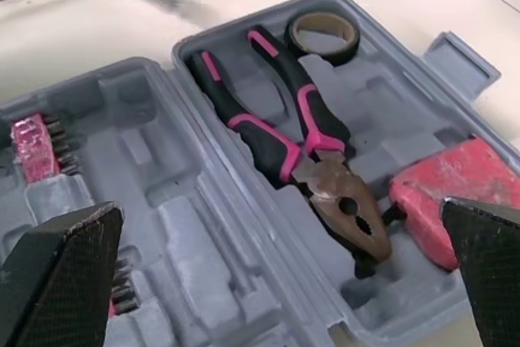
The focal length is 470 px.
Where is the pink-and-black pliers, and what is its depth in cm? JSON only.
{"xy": [340, 195], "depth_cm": 21.4}
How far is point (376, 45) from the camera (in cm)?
27.5
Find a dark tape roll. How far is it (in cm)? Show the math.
Position in the image: (329, 23)
Edges: (287, 28), (357, 44)
Apparent span = sqrt((357 - 287)^2 + (44 - 28)^2) = 72 px
Physical span: about 4.3 cm
Depth = focal length * physical span / apparent span = 470 * 4.3 / 72 = 28.1 cm
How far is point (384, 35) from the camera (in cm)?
27.2
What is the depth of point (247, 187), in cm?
21.7
